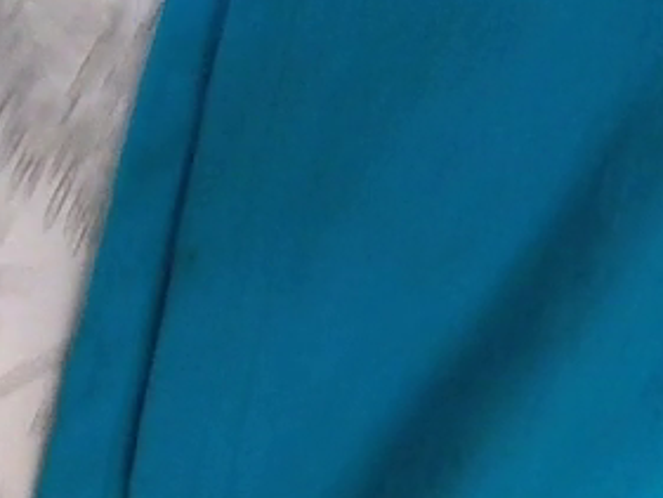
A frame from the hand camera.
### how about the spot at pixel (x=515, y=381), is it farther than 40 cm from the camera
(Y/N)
N.

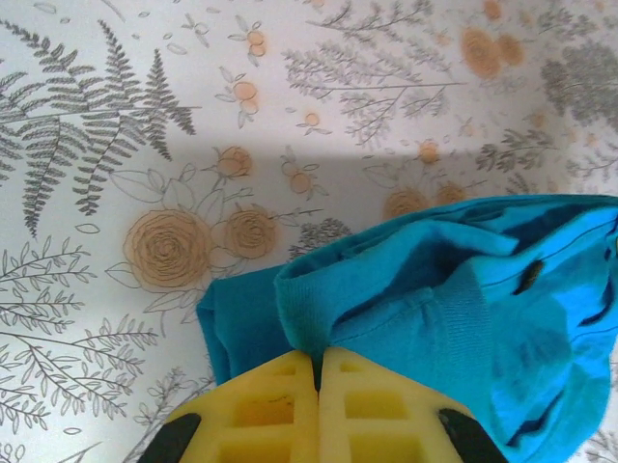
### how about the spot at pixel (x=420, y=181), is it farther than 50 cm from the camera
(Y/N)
N.

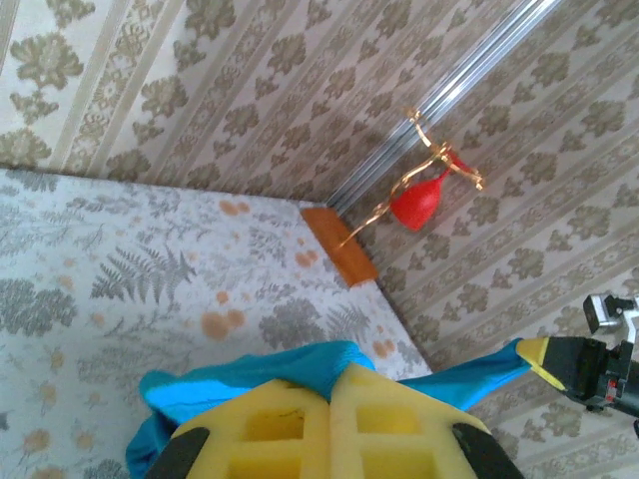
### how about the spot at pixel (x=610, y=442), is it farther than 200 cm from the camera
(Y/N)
N.

